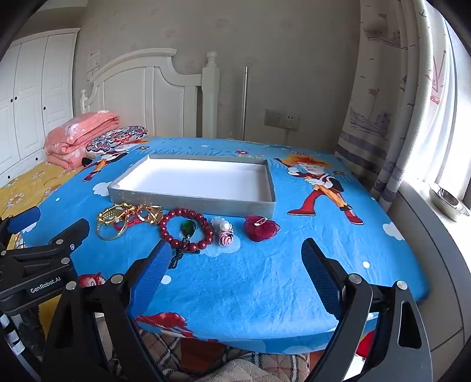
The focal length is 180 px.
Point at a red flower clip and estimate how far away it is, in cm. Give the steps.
Position in the image: (262, 228)
Opposite edges: (243, 223), (275, 235)
Size in pixels = sqrt((275 - 243)**2 + (235 - 223)**2) = 34 px
Actual size ~ 4.6 cm
Distance from the camera = focal length * actual size / size in pixels = 180 * 4.6 / 34 = 24.4 cm
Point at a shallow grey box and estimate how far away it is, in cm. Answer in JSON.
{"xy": [188, 203], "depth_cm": 27.0}
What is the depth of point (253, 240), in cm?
23.8
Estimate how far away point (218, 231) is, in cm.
23.7
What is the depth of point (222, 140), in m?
0.633
